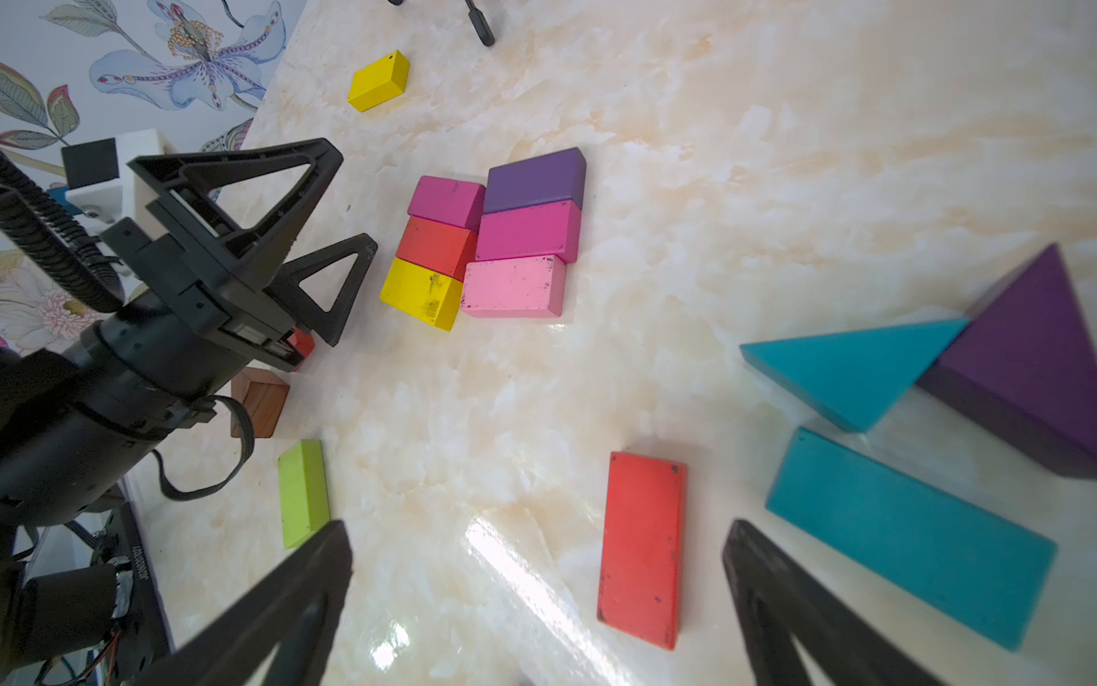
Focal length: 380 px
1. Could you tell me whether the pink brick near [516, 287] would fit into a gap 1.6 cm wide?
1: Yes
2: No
2
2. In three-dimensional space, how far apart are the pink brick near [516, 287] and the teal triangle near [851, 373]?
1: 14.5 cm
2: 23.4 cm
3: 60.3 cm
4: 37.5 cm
1
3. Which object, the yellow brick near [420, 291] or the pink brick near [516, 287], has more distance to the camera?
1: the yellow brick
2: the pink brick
1
